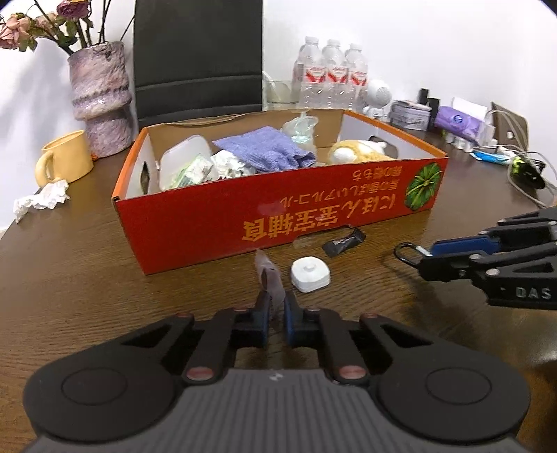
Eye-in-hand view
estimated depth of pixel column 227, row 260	21 centimetres
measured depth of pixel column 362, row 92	60 centimetres
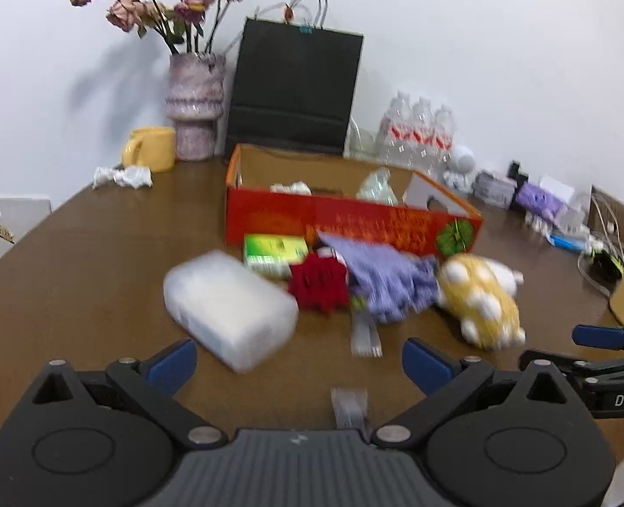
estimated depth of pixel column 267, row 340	22 centimetres
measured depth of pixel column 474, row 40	66 centimetres
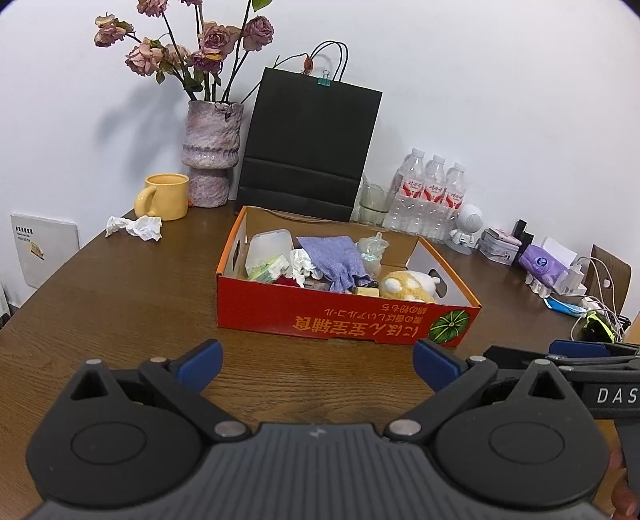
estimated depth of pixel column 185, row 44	53 centimetres
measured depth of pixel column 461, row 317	36 centimetres
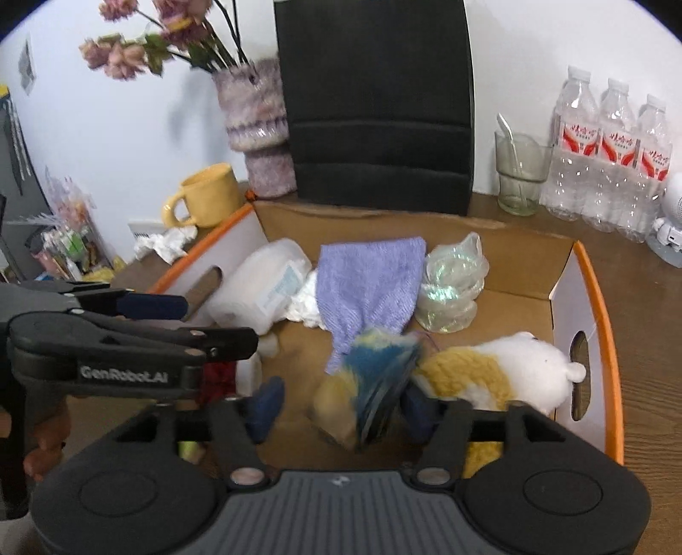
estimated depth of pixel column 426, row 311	23 centimetres
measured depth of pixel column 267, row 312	25 centimetres
